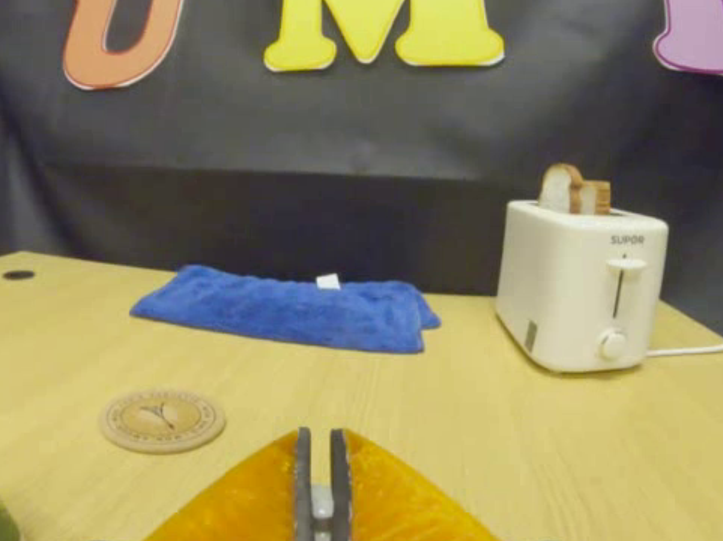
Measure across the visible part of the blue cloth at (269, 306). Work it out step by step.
Physical span ≈ 36.1 cm
Endpoints: (146, 296), (438, 320)
Apparent span = √((438 − 146)² + (320 − 296)²) = 293 px
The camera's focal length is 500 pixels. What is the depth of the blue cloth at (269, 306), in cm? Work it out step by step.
Distance from the camera = focal length × physical span ÷ apparent span = 500 × 36.1 ÷ 293 = 61.6 cm
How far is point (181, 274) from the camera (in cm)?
68.8
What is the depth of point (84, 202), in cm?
93.6
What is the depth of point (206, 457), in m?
0.287
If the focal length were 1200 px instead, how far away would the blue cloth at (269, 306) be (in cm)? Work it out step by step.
Distance from the camera = focal length × physical span ÷ apparent span = 1200 × 36.1 ÷ 293 = 147.8 cm
